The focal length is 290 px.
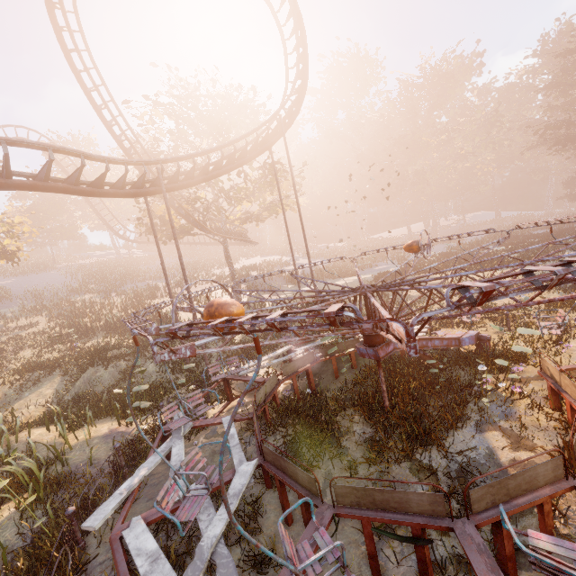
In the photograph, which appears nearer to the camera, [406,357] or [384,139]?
[406,357]

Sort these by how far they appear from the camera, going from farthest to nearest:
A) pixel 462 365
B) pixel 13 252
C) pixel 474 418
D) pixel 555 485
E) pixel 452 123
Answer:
pixel 452 123
pixel 13 252
pixel 462 365
pixel 474 418
pixel 555 485

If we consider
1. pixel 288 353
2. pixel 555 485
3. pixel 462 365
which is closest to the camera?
pixel 555 485

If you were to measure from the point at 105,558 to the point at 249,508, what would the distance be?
263cm

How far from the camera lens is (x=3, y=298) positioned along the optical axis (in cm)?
3388

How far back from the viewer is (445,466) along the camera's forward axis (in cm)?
550

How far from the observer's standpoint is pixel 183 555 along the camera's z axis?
5.20 m

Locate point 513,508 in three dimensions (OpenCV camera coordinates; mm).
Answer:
(2957, 2886, 3777)

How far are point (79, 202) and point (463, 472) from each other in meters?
70.6

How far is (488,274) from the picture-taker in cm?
1839

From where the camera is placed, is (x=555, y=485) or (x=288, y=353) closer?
(x=555, y=485)

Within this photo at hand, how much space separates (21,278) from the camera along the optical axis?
43.9 m

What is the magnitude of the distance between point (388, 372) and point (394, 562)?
5262 millimetres

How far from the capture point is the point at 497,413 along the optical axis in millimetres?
6609

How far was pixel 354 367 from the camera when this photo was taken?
31.9 feet

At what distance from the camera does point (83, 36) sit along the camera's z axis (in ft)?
52.5

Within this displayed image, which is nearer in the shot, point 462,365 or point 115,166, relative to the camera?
point 462,365

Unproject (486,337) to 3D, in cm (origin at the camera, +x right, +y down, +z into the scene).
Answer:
(649, 160, 942)

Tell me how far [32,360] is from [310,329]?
20332 millimetres

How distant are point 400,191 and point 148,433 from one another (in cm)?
5653

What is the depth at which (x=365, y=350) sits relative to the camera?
677 centimetres

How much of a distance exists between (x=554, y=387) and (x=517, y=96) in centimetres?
8094

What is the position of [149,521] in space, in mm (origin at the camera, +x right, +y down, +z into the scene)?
(-2310, 3906, 4816)
